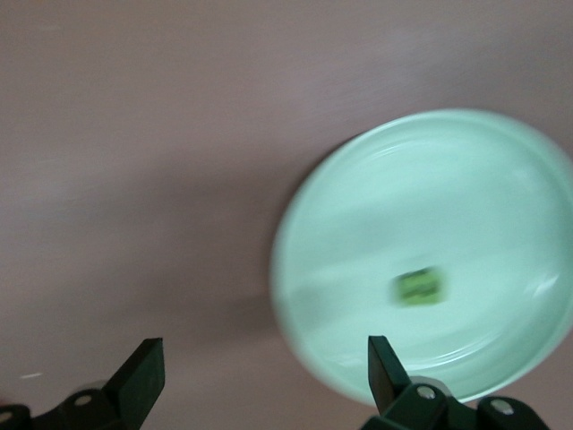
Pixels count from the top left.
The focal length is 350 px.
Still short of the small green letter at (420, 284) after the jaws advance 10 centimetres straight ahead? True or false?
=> False.
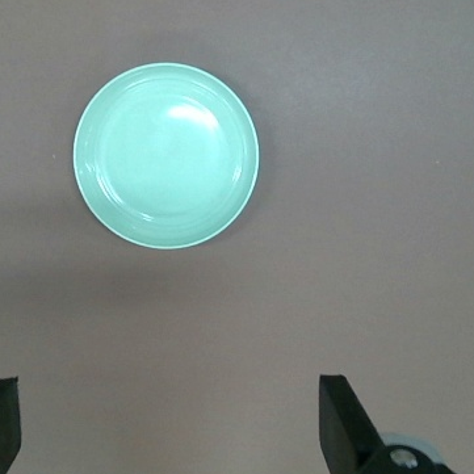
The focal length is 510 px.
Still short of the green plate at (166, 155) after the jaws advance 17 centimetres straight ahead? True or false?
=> True.
